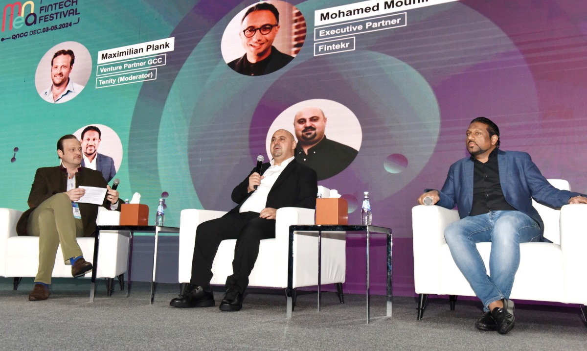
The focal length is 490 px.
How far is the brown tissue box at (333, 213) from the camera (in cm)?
272.3
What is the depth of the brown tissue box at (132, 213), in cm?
327.7
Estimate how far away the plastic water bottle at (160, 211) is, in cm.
362.3
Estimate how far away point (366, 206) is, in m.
2.879
